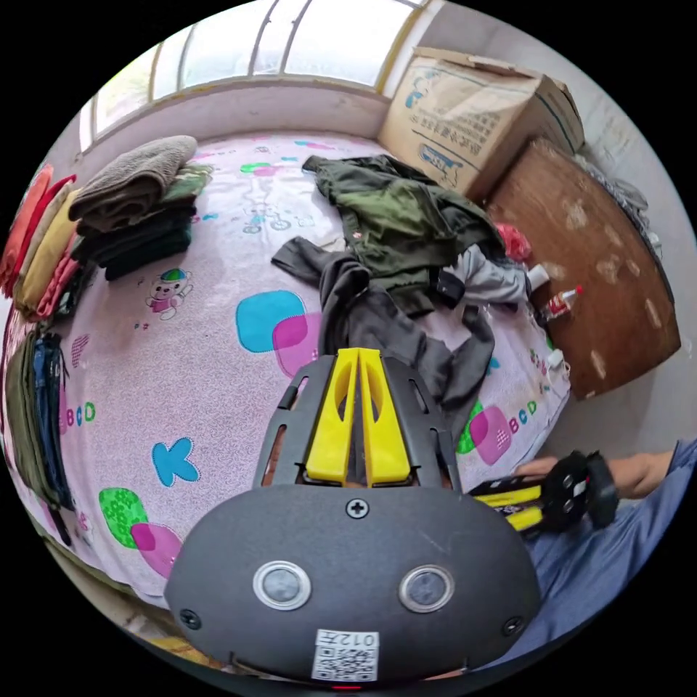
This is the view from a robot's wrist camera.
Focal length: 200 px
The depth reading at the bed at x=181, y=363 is 13.1 inches.
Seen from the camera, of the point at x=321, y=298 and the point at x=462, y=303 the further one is the point at x=462, y=303.
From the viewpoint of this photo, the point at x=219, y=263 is 17.3 inches away.
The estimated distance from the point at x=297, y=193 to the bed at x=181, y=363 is 28.5 inches.
